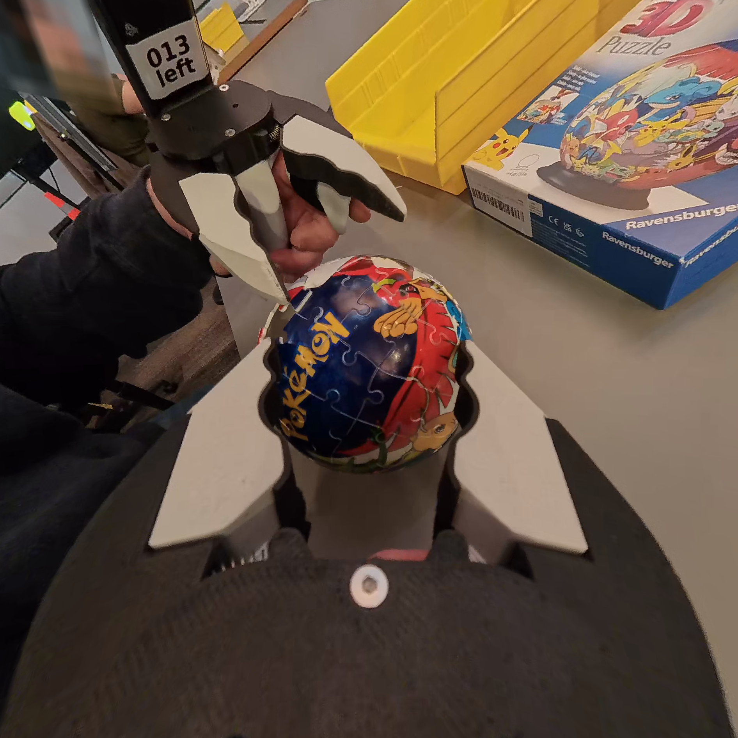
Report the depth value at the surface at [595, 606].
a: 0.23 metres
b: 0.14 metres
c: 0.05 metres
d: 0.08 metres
c

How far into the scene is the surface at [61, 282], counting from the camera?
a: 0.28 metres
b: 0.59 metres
a

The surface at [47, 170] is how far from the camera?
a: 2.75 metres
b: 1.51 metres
a

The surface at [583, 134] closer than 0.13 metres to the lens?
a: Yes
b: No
b

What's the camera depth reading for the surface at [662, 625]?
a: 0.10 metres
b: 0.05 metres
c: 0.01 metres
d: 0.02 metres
b

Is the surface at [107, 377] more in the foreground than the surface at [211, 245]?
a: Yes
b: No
b

